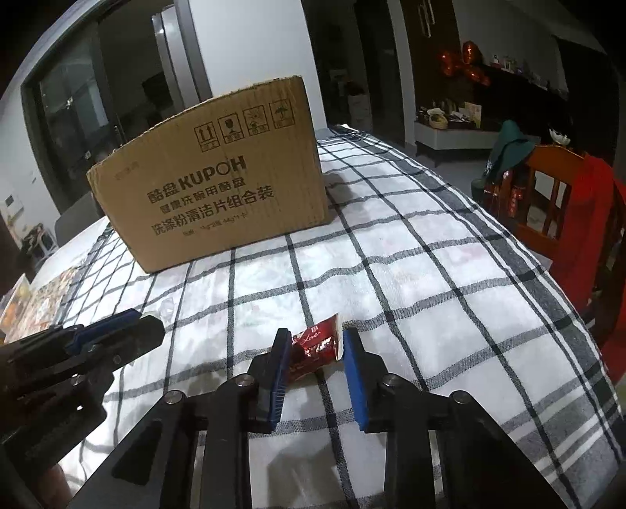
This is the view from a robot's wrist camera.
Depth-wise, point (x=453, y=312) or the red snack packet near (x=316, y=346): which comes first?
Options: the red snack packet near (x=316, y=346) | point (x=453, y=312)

the red snack packet near (x=316, y=346)

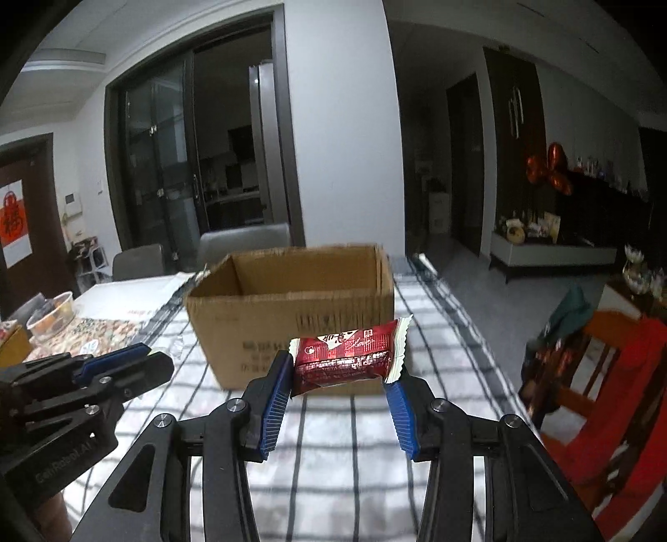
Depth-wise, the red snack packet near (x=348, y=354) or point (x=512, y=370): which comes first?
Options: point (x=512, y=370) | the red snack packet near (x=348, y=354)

the red snack packet near (x=348, y=354)

